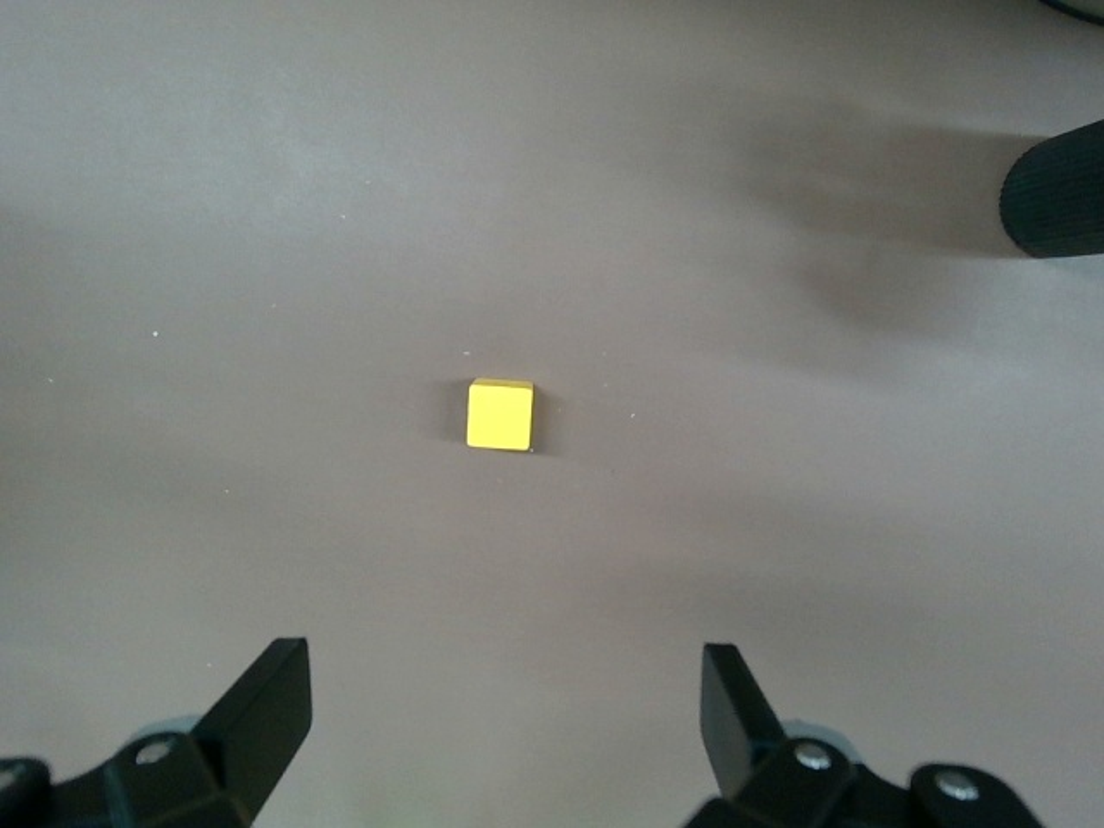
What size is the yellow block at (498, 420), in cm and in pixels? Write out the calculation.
Physical span: about 5.3 cm
Edges: (497, 447), (502, 380)
Apparent span = sqrt((502 - 497)^2 + (447 - 380)^2) = 67 px
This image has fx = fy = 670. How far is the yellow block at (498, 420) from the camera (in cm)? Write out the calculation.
Distance from the camera = focal length * physical span / apparent span = 670 * 5.3 / 67 = 53.0 cm
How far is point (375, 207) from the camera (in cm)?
55.1
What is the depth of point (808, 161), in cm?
54.2
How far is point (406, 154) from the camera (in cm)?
54.4
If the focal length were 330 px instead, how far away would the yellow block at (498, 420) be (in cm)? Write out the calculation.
Distance from the camera = focal length * physical span / apparent span = 330 * 5.3 / 67 = 26.1 cm
